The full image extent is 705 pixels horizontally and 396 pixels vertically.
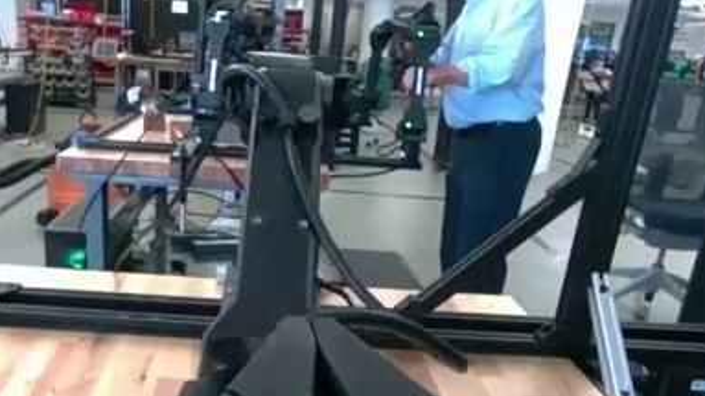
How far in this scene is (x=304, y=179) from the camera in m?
0.332

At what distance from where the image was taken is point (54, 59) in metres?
4.614

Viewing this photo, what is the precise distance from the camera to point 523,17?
77.03 inches

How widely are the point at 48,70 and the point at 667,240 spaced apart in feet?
14.466

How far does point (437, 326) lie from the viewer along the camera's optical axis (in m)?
0.817

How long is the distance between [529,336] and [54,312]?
614 millimetres

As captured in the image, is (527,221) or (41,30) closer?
(527,221)

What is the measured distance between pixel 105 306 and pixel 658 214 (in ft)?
9.186

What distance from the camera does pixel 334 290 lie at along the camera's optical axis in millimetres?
855

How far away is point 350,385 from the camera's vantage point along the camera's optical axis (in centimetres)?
7.8

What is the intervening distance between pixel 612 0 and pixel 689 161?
2.224m

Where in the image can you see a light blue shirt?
(494, 76)

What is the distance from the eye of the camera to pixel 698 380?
752 mm

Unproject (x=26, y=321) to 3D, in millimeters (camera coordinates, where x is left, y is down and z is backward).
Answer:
(409, 154, -690)

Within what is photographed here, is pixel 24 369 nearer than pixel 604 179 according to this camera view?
Yes

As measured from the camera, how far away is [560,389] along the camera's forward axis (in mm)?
712

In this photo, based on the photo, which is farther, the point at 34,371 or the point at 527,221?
the point at 527,221

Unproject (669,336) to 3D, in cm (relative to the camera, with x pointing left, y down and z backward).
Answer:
(-39.2, 17.5, -79.2)
